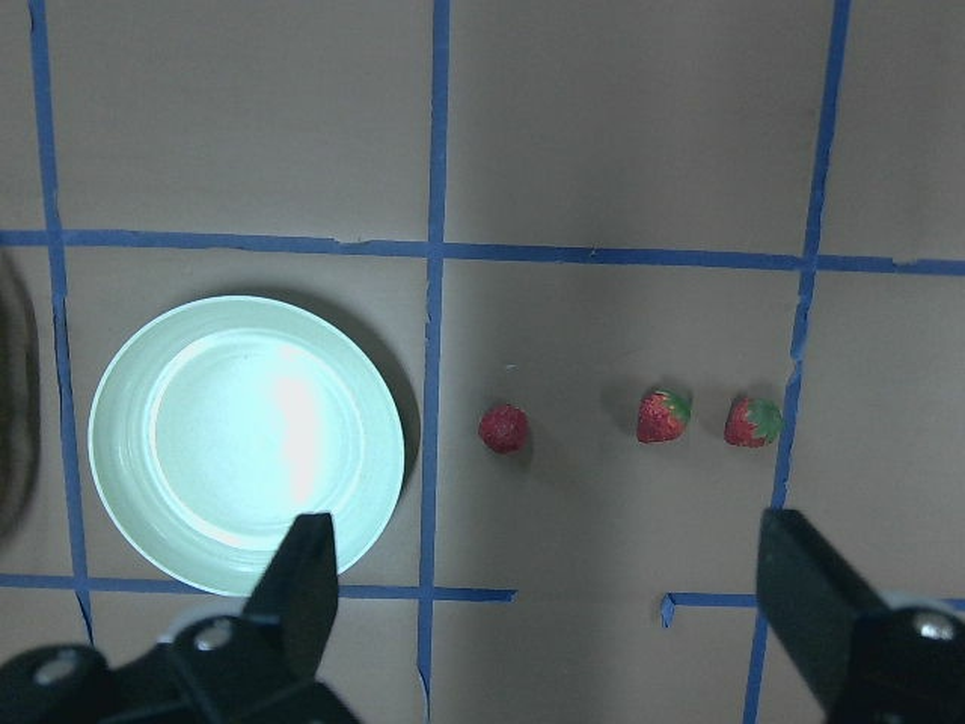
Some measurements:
Q1. Right or left: which way to slide the gripper toward the plate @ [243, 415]?
A1. Left.

Q2. Operator question: is the red strawberry @ [661, 418] to the gripper's left in this view?
A2. Nope.

Q3. How far is the red strawberry @ [661, 418] beyond where the jaws currently end, along the gripper axis?
A3. 10.8 in.

